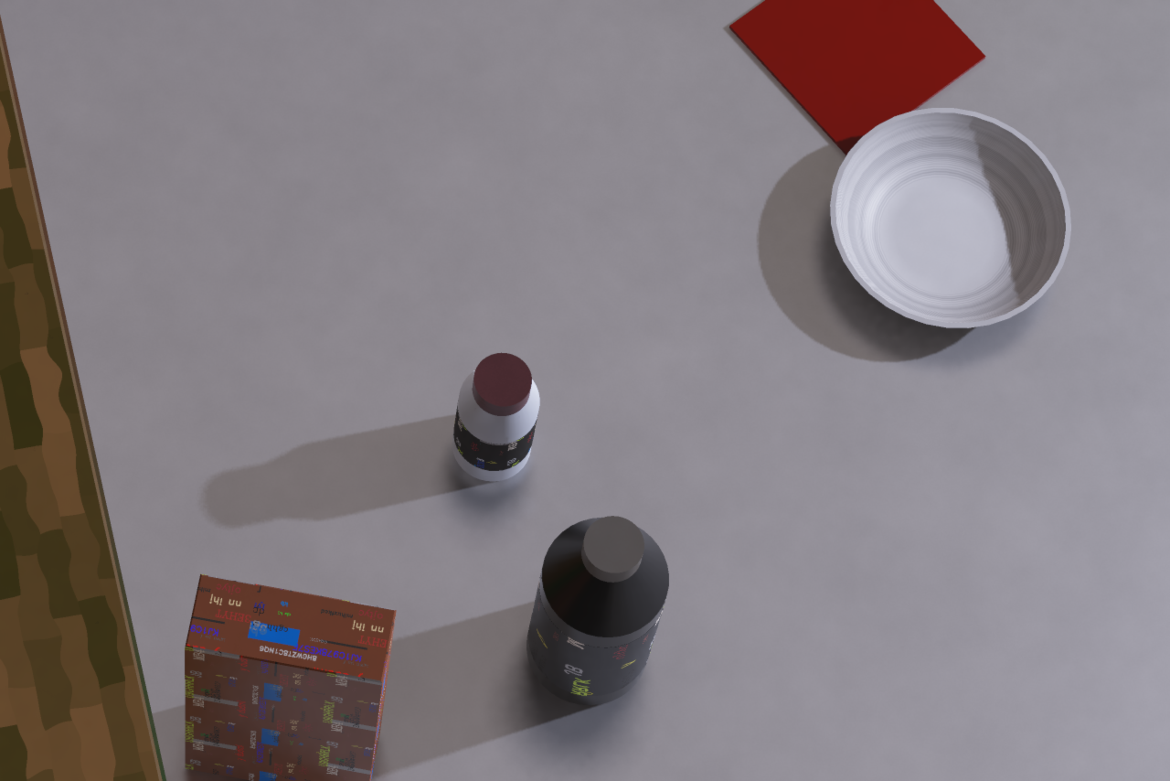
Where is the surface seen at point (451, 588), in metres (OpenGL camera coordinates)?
(-0.070, -0.104, -2.230)

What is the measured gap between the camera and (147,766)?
9.499 ft

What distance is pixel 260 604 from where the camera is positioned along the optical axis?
2019mm

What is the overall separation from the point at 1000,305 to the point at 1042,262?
0.04 m

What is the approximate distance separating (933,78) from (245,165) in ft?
1.27

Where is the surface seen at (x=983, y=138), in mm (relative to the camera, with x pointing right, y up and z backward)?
(219, 138, -2340)

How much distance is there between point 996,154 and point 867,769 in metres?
0.36

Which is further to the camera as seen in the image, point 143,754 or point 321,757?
point 143,754

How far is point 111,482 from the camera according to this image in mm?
2237

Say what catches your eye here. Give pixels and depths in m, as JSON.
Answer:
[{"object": "tile", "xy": [857, 58], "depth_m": 2.371}, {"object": "box", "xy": [283, 683], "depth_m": 2.033}]

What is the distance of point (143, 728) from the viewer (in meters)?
2.91

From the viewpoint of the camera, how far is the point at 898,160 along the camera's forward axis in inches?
92.09

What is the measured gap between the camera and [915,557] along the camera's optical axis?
7.414 feet

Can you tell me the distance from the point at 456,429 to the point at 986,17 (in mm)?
405

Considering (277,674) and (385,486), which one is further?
(385,486)

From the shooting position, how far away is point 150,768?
2895mm

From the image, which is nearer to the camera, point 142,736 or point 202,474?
point 202,474

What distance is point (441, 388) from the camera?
7.461ft
